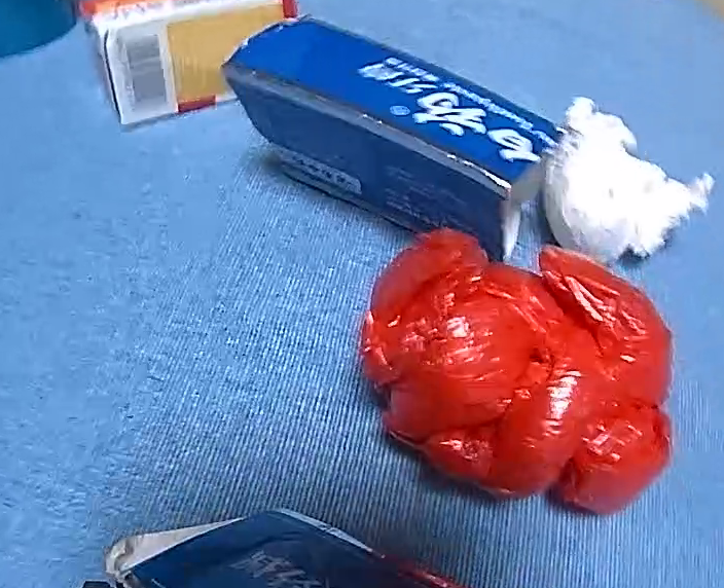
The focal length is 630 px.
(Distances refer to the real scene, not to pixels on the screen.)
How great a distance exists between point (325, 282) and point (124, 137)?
0.353 feet

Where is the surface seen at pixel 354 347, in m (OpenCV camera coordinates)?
(-0.002, 0.014, 0.162)

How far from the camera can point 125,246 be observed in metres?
0.182

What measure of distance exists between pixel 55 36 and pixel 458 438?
0.308 metres

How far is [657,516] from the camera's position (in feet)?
0.452

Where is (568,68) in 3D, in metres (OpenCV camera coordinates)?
(0.111, -0.119, 0.303)

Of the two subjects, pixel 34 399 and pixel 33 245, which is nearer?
pixel 34 399

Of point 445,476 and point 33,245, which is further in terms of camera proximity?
point 33,245

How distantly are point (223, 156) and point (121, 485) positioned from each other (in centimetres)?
12.8

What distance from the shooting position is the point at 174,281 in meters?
0.172

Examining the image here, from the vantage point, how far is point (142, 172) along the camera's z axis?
0.685 feet

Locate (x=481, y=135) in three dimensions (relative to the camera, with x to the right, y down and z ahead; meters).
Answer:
(0.029, -0.037, 0.141)

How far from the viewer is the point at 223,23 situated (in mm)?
228

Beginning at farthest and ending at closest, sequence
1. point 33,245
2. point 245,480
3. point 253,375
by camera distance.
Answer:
point 33,245 > point 253,375 > point 245,480

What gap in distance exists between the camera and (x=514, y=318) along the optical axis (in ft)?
0.394

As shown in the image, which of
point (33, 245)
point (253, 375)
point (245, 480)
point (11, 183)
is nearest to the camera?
point (245, 480)

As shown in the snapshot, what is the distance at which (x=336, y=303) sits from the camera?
0.172 m

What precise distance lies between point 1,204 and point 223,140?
83mm

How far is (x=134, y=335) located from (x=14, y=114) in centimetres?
15.2

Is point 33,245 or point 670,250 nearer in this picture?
point 33,245

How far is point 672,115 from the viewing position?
0.288m

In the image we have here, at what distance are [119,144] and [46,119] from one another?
0.150 feet

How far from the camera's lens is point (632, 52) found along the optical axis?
1.119 feet
